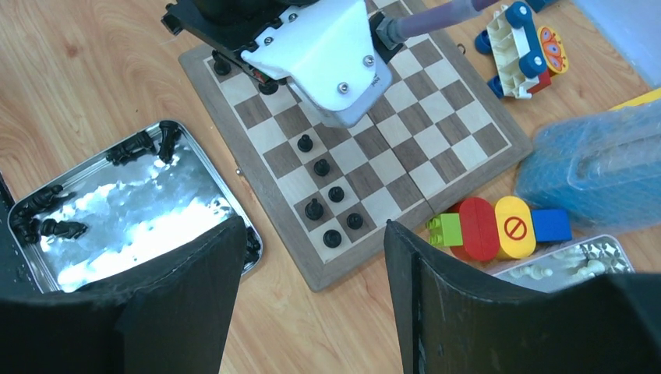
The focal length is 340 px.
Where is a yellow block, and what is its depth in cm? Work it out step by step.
Pixel: (517, 241)
Endpoints: (514, 196), (516, 258)
Size in the image = sqrt((516 - 514)^2 + (258 - 196)^2) = 62 px
True size: about 6.3 cm
Distance from the camera = focal length * true size / size in the image = 340 * 6.3 / 62 = 34.5 cm
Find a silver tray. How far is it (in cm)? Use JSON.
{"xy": [147, 202], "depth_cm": 33.9}
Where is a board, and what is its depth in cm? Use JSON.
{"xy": [436, 139], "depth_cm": 35.8}
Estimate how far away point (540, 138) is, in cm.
37.5
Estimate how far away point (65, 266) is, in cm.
31.8
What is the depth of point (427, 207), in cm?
33.8
